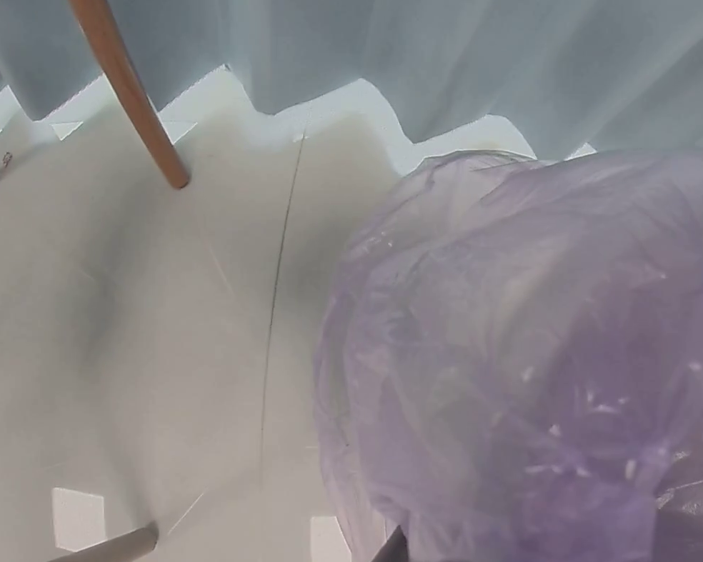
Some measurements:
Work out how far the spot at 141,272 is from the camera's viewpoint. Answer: 45 centimetres
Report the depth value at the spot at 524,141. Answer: 50 centimetres
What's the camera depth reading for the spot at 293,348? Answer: 44 centimetres
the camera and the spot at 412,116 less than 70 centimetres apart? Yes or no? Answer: yes
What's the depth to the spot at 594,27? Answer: 32 centimetres
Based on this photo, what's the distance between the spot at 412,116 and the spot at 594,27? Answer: 25 centimetres
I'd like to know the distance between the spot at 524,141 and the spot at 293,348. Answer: 44 centimetres
